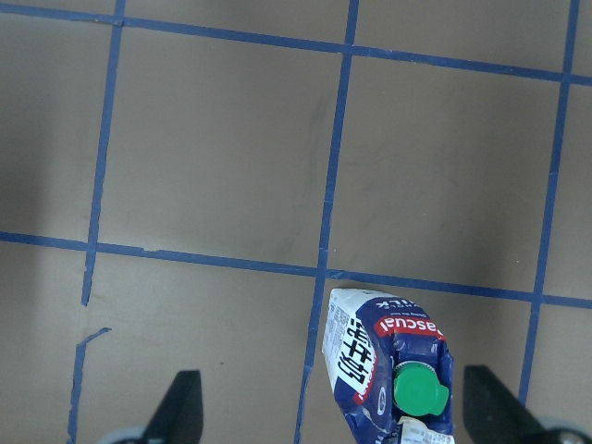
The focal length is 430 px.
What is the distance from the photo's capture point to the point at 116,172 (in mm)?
451

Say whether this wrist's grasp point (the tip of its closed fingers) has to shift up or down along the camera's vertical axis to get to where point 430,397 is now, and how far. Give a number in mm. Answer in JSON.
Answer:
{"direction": "down", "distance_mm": 53}

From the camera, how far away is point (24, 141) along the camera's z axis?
447mm

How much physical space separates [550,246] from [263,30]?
385mm

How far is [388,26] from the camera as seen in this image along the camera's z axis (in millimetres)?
451

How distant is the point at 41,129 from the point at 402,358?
421 mm

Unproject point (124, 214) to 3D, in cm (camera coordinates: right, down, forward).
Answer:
(-18.7, -0.5, 45.2)

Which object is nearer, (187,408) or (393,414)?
(187,408)

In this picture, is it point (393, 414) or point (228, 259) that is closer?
point (393, 414)

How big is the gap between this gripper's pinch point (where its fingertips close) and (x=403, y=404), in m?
0.14

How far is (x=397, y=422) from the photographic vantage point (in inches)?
10.84

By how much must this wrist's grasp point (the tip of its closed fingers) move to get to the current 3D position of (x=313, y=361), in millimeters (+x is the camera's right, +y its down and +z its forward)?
(2, 94, 303)

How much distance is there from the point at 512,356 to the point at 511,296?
6.7 centimetres

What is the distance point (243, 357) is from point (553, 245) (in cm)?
35.7

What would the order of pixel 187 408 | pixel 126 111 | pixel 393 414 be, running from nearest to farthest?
pixel 187 408 < pixel 393 414 < pixel 126 111

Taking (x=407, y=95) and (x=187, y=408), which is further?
(x=407, y=95)

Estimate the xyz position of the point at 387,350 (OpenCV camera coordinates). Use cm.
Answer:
(5.6, 8.6, 28.0)

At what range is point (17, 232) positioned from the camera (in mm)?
451

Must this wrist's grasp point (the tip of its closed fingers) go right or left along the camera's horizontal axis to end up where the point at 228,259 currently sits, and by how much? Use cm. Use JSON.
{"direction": "left", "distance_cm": 8.8}

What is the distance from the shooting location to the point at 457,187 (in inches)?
18.05

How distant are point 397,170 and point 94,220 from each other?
1.067 ft

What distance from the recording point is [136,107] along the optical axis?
44.9cm

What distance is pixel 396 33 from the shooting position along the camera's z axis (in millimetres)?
451

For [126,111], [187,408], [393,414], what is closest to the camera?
[187,408]

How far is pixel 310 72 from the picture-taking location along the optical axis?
0.45 m

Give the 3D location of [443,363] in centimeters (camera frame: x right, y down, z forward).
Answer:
(9.3, 9.6, 28.1)

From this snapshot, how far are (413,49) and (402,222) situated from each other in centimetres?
18.4
